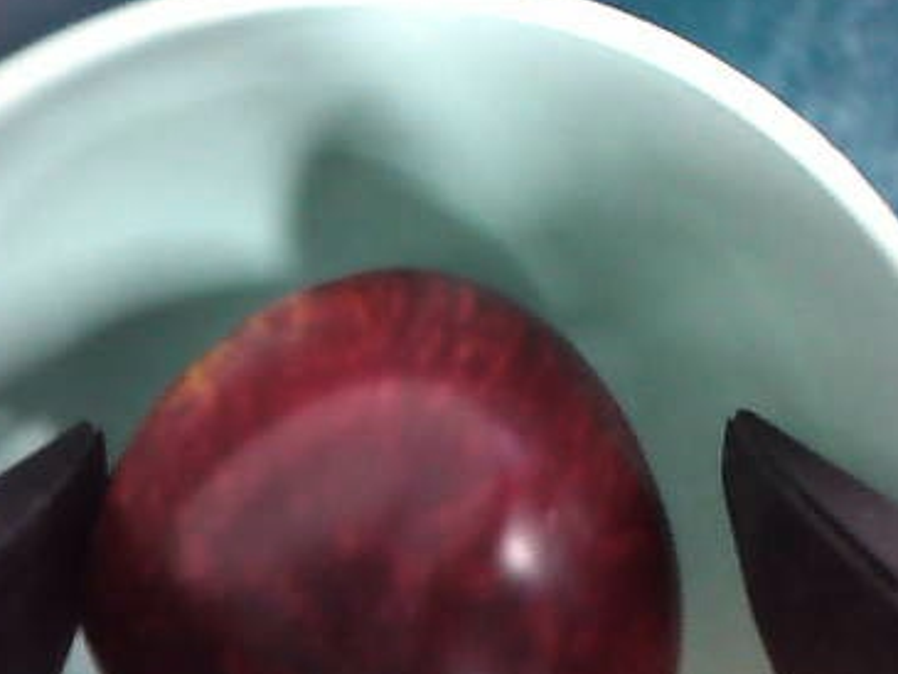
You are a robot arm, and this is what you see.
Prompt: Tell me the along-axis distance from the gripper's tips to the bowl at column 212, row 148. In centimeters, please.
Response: 2.3

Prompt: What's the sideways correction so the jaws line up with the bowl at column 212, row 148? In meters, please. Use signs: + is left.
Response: 0.026

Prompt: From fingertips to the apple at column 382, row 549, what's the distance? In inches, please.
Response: 1.1

